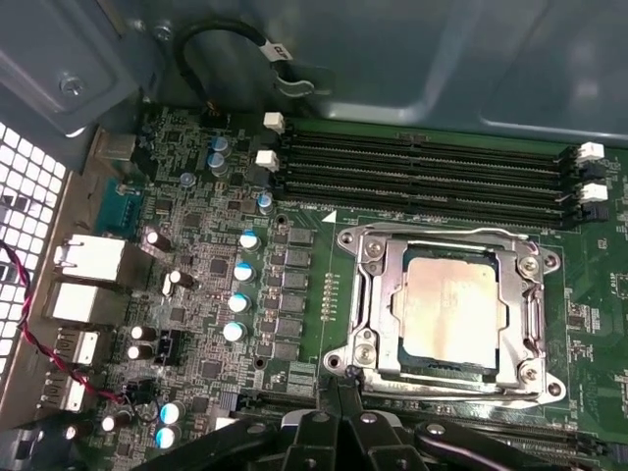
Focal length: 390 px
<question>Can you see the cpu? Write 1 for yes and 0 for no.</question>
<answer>1</answer>
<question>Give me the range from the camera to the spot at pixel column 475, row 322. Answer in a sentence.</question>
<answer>The spot at pixel column 475, row 322 sits about 16.6 centimetres away.</answer>
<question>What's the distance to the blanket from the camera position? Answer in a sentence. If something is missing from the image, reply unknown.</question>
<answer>unknown</answer>
